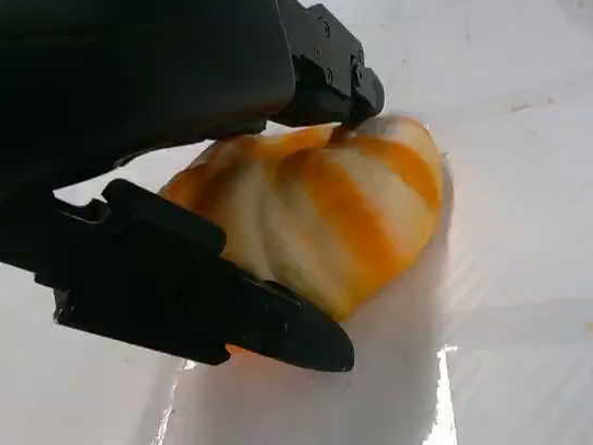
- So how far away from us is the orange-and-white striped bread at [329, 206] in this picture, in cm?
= 13.0
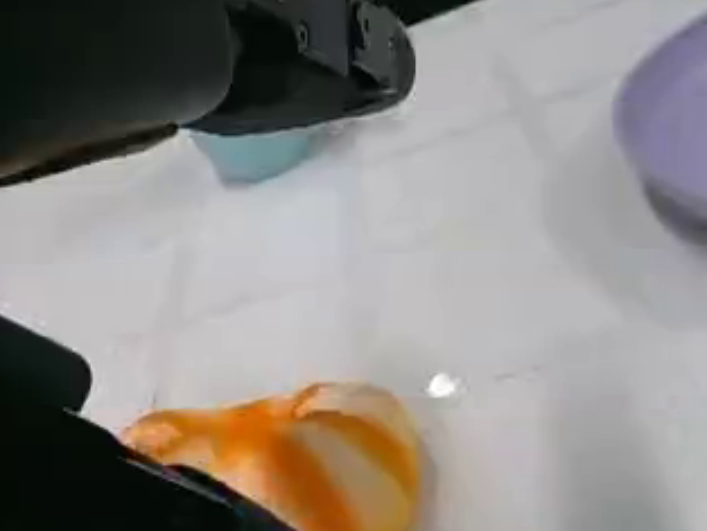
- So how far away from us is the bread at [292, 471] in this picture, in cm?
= 23.5
